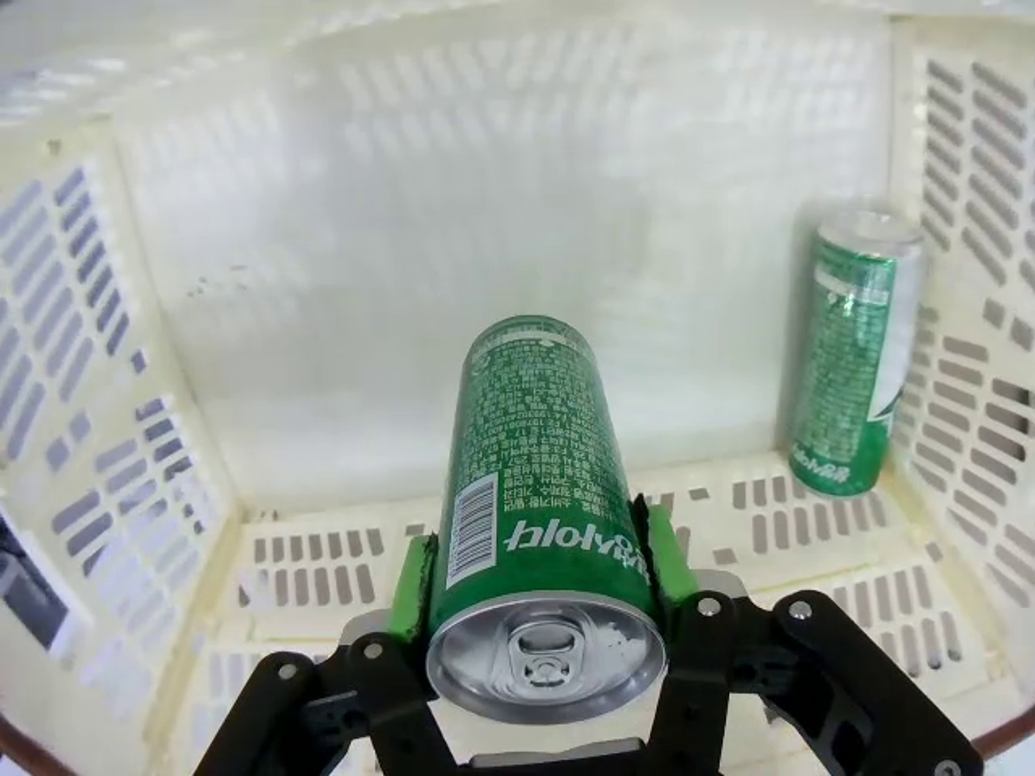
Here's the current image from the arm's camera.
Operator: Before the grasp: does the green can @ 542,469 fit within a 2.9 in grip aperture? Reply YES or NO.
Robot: YES
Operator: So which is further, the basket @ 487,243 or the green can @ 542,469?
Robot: basket
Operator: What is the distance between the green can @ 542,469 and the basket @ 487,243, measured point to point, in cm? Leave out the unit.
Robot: 13.7
